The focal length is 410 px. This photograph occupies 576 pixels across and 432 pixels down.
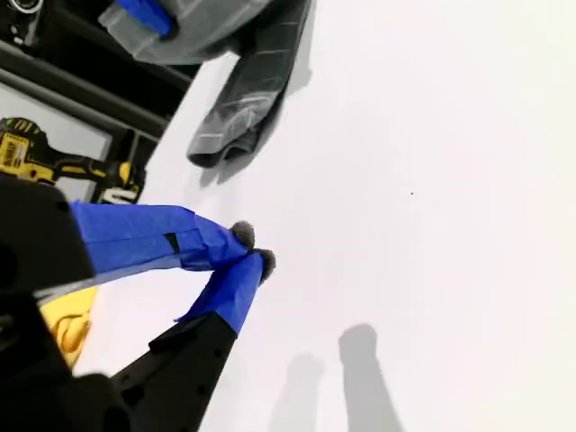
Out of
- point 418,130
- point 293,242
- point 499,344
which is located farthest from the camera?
point 293,242

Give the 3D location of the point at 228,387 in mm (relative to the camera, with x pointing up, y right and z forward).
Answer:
(-101, -37, 240)

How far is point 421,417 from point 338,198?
0.11 meters

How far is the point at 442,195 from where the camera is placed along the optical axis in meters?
0.16

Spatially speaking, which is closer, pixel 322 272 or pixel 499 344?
pixel 499 344

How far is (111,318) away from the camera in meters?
0.53

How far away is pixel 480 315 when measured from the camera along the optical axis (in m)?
0.13

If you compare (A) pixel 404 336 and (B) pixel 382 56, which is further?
(B) pixel 382 56

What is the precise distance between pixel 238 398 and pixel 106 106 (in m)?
3.48

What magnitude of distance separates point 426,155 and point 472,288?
63 mm

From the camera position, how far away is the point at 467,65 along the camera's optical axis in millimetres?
171

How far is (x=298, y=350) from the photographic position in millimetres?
195

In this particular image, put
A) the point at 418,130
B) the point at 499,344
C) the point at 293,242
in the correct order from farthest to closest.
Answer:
1. the point at 293,242
2. the point at 418,130
3. the point at 499,344

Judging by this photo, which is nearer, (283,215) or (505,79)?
(505,79)

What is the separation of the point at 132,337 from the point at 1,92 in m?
3.27

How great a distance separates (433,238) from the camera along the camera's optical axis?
152 millimetres

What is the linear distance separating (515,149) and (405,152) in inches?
2.05

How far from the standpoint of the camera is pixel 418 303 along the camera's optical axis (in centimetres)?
14.7

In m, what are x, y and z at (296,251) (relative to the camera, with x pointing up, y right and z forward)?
(-0.021, 0.003, 0.229)

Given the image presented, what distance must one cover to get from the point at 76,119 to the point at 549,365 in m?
3.64

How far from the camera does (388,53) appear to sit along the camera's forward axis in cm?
22.7

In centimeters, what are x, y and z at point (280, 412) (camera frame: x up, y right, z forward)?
(-9.2, -0.5, 19.1)

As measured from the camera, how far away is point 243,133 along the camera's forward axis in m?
0.34
